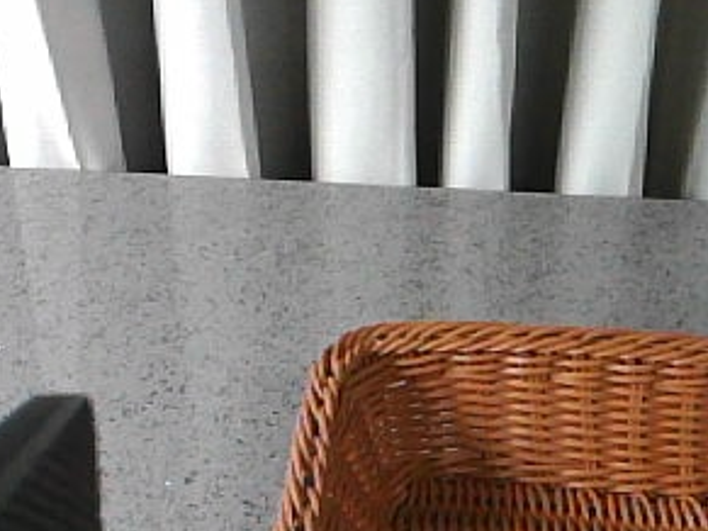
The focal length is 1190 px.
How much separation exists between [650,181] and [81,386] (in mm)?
365

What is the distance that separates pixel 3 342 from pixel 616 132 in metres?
0.356

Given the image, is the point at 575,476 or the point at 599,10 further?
the point at 599,10

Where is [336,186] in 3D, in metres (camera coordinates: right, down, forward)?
(-0.010, -0.048, 0.725)

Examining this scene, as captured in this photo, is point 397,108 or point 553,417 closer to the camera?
point 553,417

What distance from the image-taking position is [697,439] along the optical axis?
0.496 m

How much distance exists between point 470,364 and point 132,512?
6.05 inches

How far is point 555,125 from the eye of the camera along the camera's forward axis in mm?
717

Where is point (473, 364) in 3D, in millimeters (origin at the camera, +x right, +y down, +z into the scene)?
(50, 41, 501)

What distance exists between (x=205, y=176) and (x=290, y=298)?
0.134m

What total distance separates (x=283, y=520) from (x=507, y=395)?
0.123 metres

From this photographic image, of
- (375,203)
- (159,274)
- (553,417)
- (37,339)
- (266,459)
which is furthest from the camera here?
(375,203)

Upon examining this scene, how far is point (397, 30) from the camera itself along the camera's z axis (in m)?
0.669

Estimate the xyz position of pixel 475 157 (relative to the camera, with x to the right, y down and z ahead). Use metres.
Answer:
(0.073, -0.065, 0.714)

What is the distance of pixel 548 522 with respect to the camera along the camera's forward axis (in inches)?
19.32

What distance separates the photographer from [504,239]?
67.7 cm

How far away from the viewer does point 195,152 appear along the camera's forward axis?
2.405 ft

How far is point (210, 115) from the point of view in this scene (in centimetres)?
71.3

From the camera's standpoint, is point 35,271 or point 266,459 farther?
point 35,271

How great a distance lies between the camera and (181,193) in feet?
2.359

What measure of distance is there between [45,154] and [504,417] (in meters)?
0.365

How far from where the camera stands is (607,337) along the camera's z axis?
1.649 feet

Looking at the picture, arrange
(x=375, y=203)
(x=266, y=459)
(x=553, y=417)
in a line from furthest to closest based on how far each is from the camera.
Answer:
(x=375, y=203)
(x=266, y=459)
(x=553, y=417)
